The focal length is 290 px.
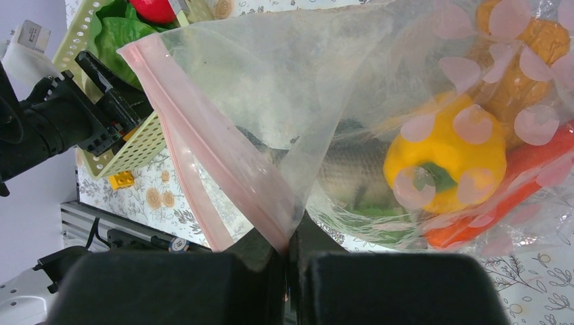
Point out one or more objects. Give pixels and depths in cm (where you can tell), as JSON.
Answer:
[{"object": "orange-red carrot", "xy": [522, 196]}, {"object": "zip-top bag", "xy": [291, 87]}, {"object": "yellow pepper", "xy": [443, 160], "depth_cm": 19.4}]

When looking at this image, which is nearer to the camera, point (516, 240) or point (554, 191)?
point (554, 191)

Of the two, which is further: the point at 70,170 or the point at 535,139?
the point at 70,170

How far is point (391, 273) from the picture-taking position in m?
0.032

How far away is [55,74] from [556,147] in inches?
19.45

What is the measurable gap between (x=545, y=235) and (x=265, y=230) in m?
0.278

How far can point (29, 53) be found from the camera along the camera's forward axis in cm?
32.8

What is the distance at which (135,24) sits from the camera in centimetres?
37.3

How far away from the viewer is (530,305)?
10.29 inches

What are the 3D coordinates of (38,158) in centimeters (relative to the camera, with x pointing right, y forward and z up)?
(-26.4, 30.5, 0.7)

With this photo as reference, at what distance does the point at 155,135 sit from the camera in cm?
41.5

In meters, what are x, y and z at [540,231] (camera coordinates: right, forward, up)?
(0.217, 0.250, -0.056)

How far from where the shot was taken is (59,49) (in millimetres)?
439

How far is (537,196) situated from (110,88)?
1.465ft

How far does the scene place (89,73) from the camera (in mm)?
342

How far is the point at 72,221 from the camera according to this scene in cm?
67.2

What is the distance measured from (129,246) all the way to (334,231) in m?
0.394
